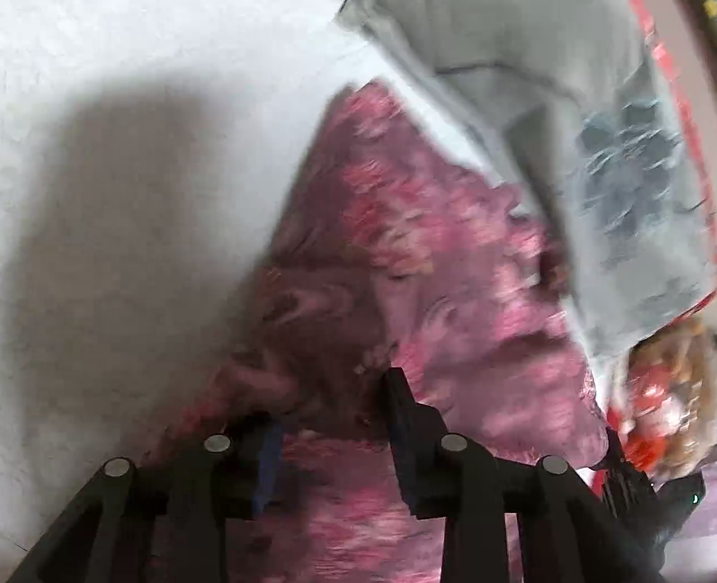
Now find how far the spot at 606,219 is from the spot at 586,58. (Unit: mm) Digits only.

177

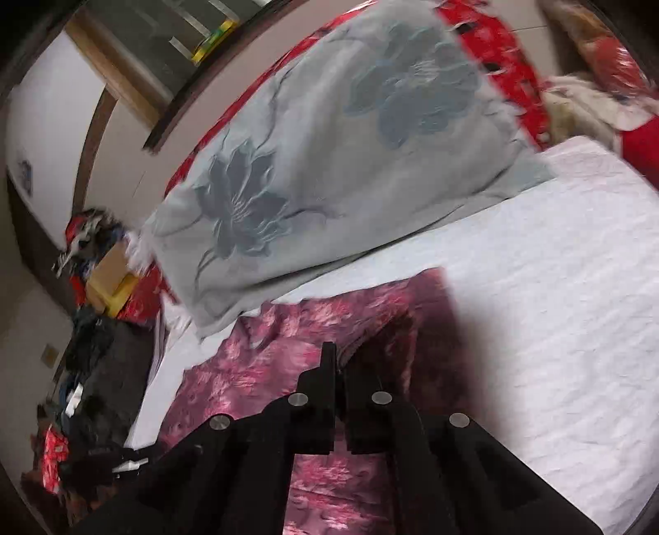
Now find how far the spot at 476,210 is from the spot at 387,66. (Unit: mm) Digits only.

180

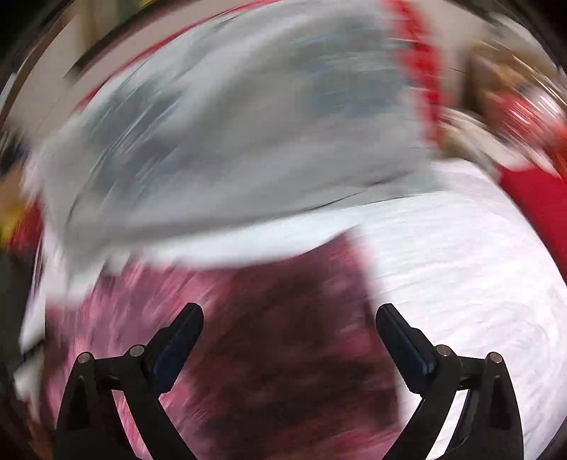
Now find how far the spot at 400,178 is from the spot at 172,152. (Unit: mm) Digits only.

240

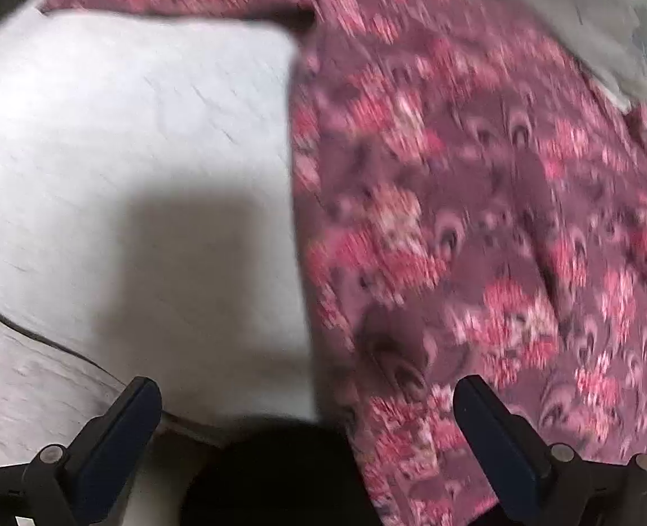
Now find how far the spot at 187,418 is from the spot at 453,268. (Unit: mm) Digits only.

153

